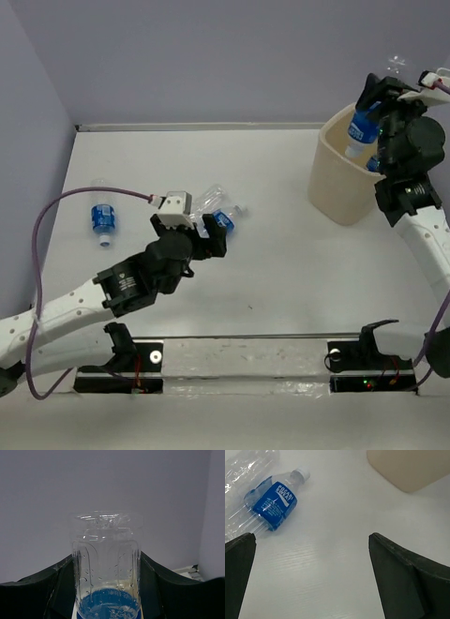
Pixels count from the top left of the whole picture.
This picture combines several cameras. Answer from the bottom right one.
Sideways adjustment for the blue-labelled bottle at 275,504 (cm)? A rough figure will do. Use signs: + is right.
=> -6
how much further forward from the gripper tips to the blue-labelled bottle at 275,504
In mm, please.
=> 137
